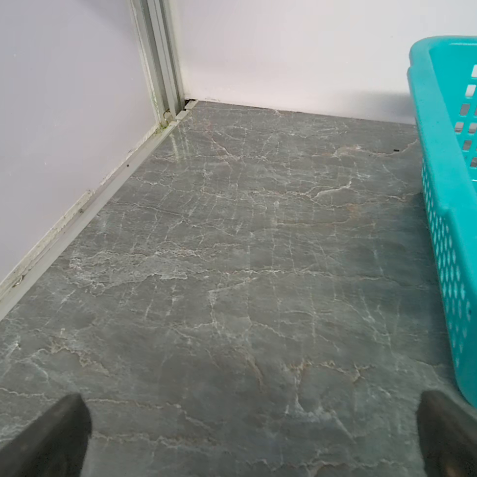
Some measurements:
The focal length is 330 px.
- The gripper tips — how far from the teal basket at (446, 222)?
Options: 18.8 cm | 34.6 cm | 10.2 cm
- 10.2 cm
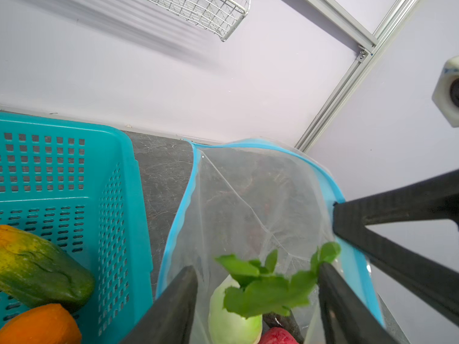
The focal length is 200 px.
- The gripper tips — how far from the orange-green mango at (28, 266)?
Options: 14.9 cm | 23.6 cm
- 23.6 cm
